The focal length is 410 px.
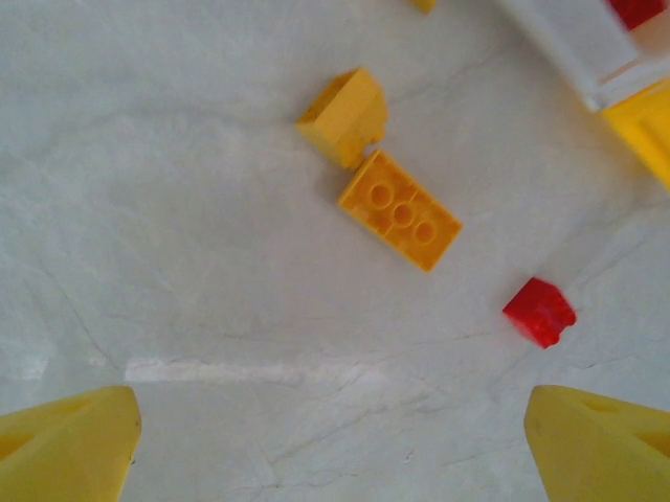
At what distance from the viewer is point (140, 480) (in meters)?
0.215

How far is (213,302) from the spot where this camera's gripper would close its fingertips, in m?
0.125

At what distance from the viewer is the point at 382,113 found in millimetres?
183

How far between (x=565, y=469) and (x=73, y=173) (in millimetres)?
192

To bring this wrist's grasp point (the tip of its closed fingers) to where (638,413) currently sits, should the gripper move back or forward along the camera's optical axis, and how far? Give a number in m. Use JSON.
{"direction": "back", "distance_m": 0.019}

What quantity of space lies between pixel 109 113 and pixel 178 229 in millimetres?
55

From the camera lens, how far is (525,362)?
28.7cm

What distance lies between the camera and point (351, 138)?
177mm

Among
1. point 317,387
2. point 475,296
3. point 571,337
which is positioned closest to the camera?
point 317,387

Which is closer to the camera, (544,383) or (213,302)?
(213,302)

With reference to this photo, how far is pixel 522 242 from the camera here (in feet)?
0.844

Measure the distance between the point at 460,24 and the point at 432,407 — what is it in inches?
8.92

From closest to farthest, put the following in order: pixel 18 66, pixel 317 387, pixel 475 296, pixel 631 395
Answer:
pixel 18 66 → pixel 317 387 → pixel 475 296 → pixel 631 395

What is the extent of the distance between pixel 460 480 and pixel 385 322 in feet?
0.499

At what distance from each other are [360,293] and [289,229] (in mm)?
55

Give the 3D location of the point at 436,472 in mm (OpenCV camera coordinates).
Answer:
(75, 155, 287)

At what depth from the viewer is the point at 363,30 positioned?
0.192m

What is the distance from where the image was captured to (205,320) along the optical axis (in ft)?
0.669

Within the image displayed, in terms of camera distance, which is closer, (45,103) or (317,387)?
(45,103)

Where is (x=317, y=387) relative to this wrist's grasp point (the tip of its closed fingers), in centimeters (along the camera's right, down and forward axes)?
(-0.7, 4.2, 14.3)

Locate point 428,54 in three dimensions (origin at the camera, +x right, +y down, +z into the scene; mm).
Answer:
(50, -99, 205)

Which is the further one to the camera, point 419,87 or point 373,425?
point 373,425

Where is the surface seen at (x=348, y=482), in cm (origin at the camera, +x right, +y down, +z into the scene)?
(1.2, 14.8, 26.3)

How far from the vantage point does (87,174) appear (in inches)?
6.72

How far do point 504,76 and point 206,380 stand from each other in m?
0.227

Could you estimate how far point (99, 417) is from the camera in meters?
0.078

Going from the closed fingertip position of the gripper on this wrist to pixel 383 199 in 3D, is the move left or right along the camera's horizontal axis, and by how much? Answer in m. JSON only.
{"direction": "right", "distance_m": 0.025}
